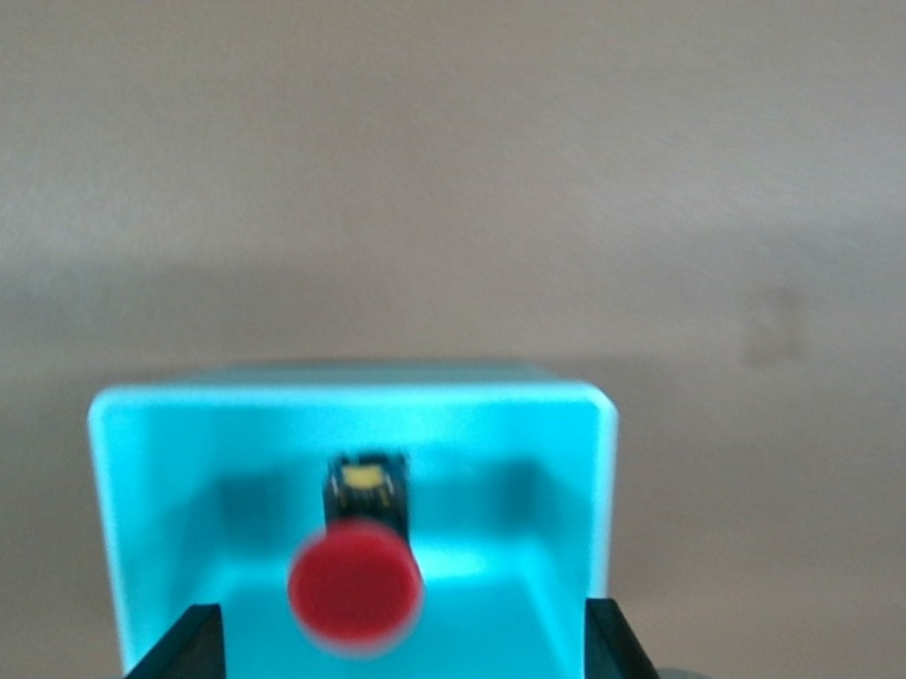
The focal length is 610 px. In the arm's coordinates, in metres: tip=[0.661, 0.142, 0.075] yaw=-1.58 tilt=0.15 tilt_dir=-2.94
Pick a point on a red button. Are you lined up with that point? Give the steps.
Red button: at (355, 586)
Going straight down, the gripper lands at: (408, 610)
Gap right in the image ≈ -0.014 m
Gap up in the image ≈ 0.007 m
Image right, in the arm's axes = (cos(yaw), sin(yaw)) = (cos(-1.58), sin(-1.58)) = (-0.009, -1.000)
Image up, in the arm's axes = (-sin(yaw), cos(yaw)) = (1.000, -0.009)
Move = gap right × image right + gap up × image up = -0.014 × (-0.009, -1.000) + 0.007 × (1.000, -0.009) = (0.007, 0.014) m
Goal = tip + move = (0.661, 0.142) + (0.007, 0.014) = (0.668, 0.156) m
Length of the move = √(0.007² + 0.014²) = 0.016 m
Lined up (within 0.02 m)? 0.016 < 0.02, so yes
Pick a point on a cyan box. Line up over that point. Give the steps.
Cyan box: at (211, 460)
Going straight down, the gripper lands at: (408, 610)
Gap right in the image ≈ -0.078 m
Gap up in the image ≈ 0.017 m
Image right, in the arm's axes = (cos(yaw), sin(yaw)) = (cos(-1.58), sin(-1.58)) = (-0.009, -1.000)
Image up, in the arm's axes = (-sin(yaw), cos(yaw)) = (1.000, -0.009)
Move = gap right × image right + gap up × image up = -0.078 × (-0.009, -1.000) + 0.017 × (1.000, -0.009) = (0.018, 0.078) m
Goal = tip + move = (0.661, 0.142) + (0.018, 0.078) = (0.679, 0.220) m
Length of the move = √(0.018² + 0.078²) = 0.080 m
Lined up already (within 0.02 m)? 0.080 ≥ 0.02, so no
